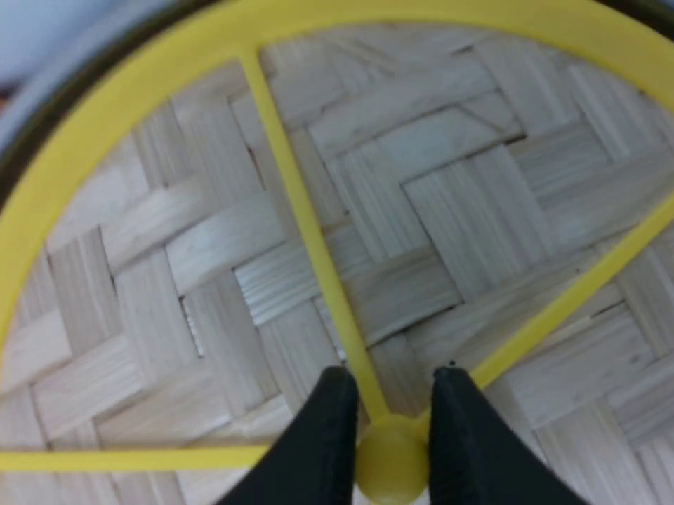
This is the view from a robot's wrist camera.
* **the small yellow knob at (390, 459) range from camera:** 0.105 meters
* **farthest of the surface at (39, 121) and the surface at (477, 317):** the surface at (39, 121)
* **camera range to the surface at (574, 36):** 0.129 meters
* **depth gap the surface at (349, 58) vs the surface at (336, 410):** 0.040 meters
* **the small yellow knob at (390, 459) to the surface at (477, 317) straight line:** 0.034 meters
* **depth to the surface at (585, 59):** 0.129 meters
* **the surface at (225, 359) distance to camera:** 0.131 meters
